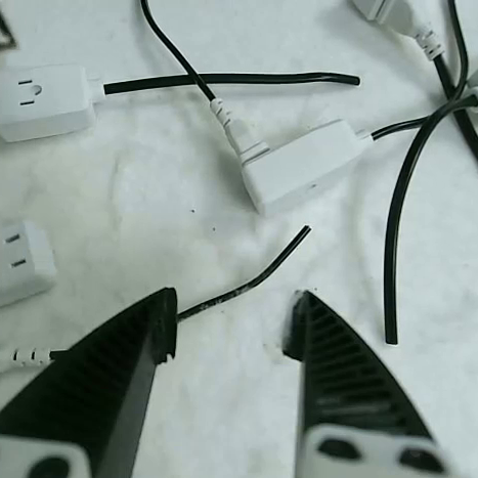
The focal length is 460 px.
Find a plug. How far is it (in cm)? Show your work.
Pixel: (42, 101)
Endpoints: (41, 66), (50, 135)
Apparent span = √((50 − 41)² + (135 − 66)²) = 70 px
Physical span ≈ 3.4 cm
Depth = focal length × physical span ÷ apparent span = 460 × 3.4 ÷ 70 = 22.3 cm
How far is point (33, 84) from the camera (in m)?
0.233
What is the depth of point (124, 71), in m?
0.257
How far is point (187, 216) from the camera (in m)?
0.227
